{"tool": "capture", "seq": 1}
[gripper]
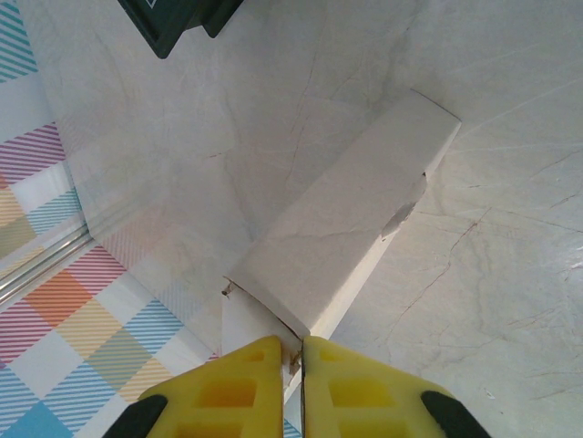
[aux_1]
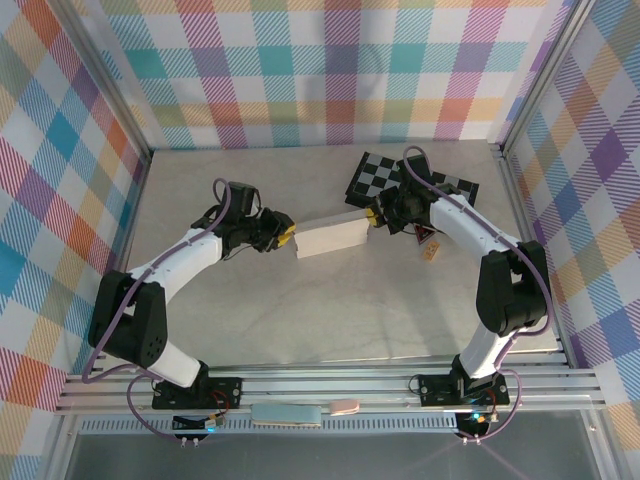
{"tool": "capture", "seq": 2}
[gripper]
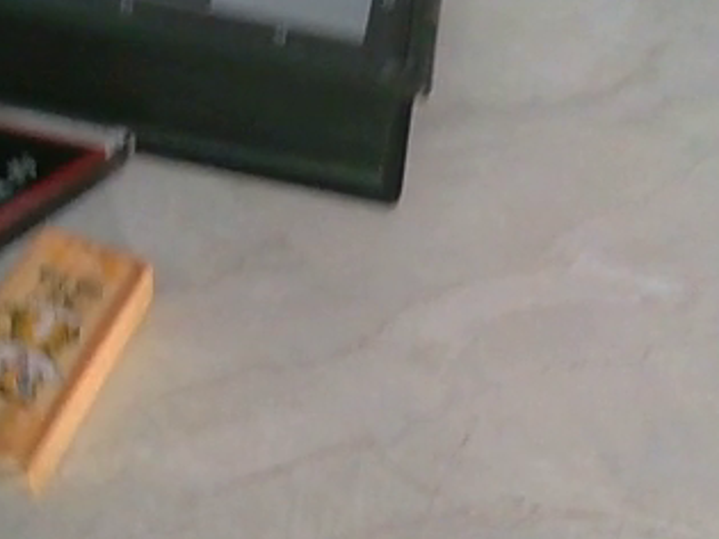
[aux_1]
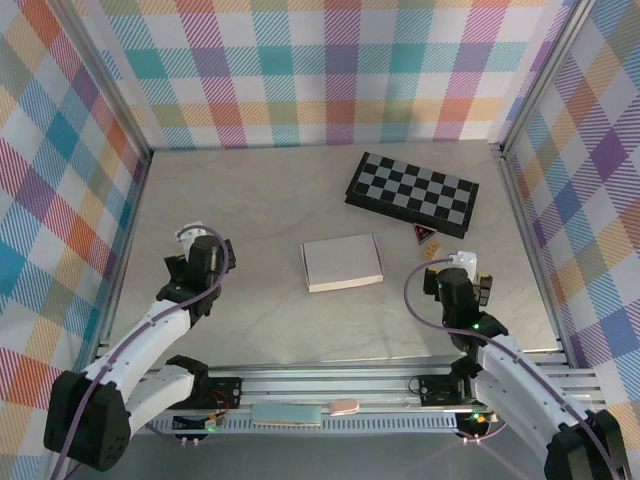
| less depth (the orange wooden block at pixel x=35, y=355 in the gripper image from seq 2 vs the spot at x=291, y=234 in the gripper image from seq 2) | the orange wooden block at pixel x=35, y=355 in the gripper image from seq 2 |
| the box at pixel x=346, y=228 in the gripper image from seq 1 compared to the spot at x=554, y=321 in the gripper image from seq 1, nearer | the box at pixel x=346, y=228 in the gripper image from seq 1 |
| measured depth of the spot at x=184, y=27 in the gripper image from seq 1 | 0.173 m |
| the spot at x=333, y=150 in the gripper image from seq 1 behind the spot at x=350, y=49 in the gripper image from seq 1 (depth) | 0.044 m |
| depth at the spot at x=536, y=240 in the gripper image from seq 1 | 0.172 m |
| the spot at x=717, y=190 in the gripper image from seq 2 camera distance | 0.290 m |
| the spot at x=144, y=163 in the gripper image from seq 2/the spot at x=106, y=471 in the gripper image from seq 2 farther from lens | the spot at x=144, y=163 in the gripper image from seq 2 |
